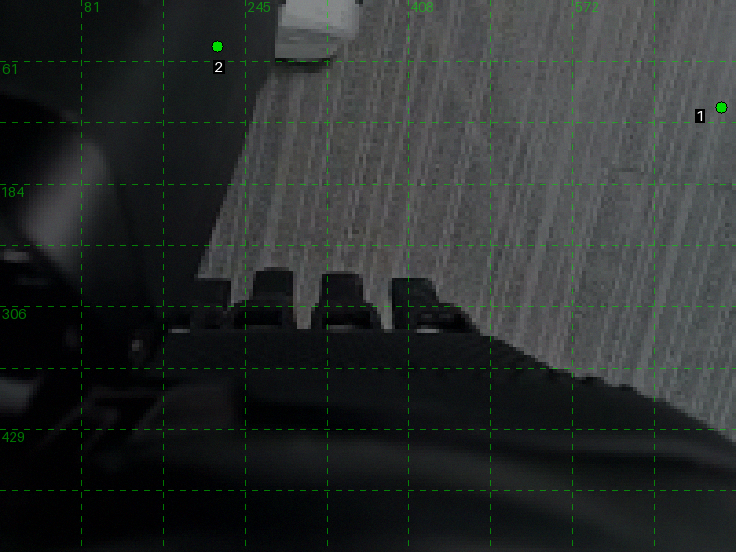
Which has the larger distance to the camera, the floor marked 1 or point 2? floor marked 1
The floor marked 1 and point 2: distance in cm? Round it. 76
